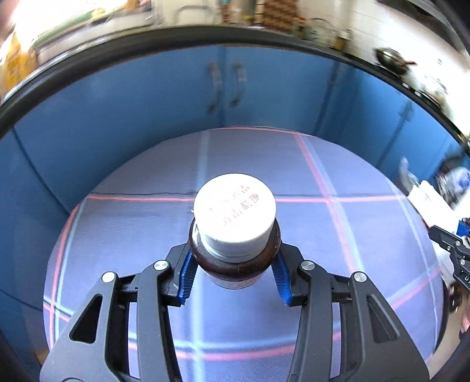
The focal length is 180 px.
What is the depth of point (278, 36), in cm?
32.8
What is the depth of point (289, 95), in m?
0.521
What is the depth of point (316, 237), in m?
0.183
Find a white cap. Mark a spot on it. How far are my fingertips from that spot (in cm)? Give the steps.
Where the fingertips would meet: pixel (234, 236), depth ≈ 13.1 cm
White cap: pixel (234, 206), depth ≈ 6.7 cm
Forward = object depth - fingertip depth = 6.7 - 13.1 = -6.4 cm
Right of the fingertips ≈ 0.0 cm
Down from the fingertips ≈ -2.8 cm
Distance = √(forward² + right² + down²) = √((-6.4)² + 0.0² + (-2.8)²) = 7.0 cm
